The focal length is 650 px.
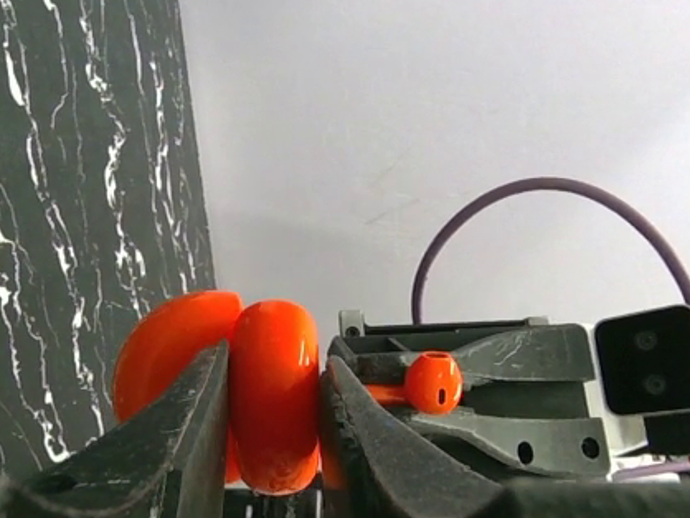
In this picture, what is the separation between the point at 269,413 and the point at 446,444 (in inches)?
3.54

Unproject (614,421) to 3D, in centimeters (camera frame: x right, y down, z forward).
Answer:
(11.1, 6.7, 27.5)

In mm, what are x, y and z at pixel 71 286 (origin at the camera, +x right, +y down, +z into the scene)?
(-163, 16, 371)

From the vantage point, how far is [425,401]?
6.65 inches

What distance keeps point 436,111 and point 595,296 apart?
11.02 inches

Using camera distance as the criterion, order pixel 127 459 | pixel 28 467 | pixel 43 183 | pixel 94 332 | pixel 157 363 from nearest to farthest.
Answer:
pixel 127 459, pixel 157 363, pixel 28 467, pixel 43 183, pixel 94 332

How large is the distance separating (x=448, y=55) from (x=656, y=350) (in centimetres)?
47.3

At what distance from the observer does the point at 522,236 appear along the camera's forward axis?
740 millimetres

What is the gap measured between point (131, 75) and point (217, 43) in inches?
7.96

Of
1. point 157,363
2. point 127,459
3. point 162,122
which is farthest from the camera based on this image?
point 162,122

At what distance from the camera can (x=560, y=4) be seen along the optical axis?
658 millimetres

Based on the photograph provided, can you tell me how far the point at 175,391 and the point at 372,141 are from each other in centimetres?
61.8

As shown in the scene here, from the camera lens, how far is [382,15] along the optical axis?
666 millimetres

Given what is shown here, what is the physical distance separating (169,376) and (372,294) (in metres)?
0.63

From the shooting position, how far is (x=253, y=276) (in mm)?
763

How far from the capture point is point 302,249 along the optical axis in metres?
0.75

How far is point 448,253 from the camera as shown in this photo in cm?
75.0

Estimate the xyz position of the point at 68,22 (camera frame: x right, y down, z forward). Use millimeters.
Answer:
(-168, -144, 383)

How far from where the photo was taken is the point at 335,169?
2.357 ft

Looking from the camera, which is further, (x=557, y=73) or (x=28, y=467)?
(x=557, y=73)

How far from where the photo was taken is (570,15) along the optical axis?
0.66 meters

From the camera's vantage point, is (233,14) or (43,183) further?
(233,14)

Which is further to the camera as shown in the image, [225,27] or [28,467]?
[225,27]
